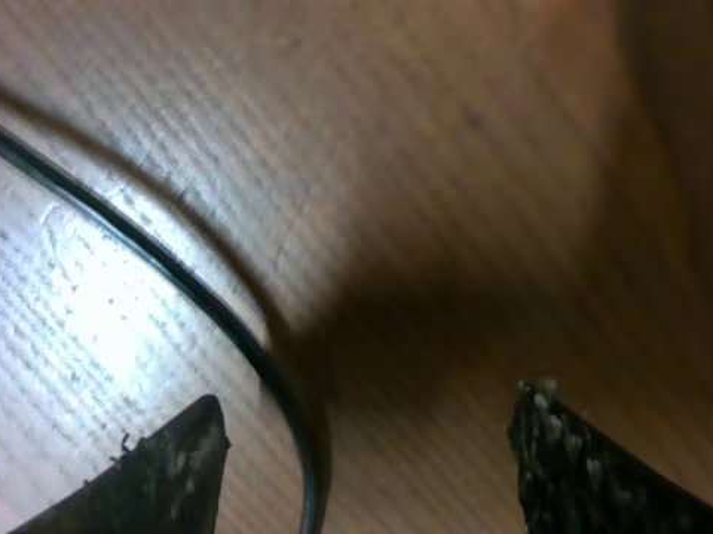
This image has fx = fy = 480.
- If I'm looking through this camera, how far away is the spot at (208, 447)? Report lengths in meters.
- 0.084 m
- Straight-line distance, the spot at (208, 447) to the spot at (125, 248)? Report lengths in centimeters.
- 4.7 cm
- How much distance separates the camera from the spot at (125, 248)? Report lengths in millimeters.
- 103 mm
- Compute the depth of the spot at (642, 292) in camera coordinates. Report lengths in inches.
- 4.1 in
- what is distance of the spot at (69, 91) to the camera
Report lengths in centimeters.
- 9.5 cm
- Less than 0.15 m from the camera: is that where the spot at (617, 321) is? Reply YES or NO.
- YES
